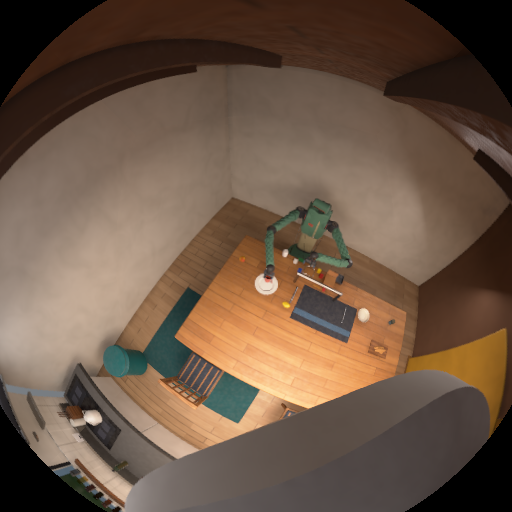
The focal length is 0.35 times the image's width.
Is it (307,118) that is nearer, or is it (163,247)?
(307,118)

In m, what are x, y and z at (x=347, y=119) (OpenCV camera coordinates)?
(1.244, -1.856, 1.698)

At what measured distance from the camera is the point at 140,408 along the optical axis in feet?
5.425

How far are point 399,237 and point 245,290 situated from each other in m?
2.953

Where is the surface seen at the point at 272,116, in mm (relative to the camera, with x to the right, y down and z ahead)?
(257, -2175, 2183)

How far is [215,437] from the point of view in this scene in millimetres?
1592

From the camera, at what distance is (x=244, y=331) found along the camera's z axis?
184.1 cm

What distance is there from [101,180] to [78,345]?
2.298 meters

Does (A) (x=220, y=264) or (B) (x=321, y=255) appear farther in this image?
(A) (x=220, y=264)

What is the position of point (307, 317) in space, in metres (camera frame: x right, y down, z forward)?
(0.599, 0.716, 1.935)

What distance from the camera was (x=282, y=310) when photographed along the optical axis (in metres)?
1.986

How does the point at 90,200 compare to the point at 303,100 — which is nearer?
the point at 90,200

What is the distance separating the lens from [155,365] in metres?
2.118

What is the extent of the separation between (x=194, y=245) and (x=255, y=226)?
4.262 feet

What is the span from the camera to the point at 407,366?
205.7 centimetres

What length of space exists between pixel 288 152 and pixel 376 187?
1.550 m

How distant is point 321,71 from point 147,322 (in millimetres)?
4573

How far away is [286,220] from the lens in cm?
211.9

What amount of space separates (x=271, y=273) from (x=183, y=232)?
2016mm

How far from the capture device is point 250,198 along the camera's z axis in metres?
3.895

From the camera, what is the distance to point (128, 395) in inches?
68.85
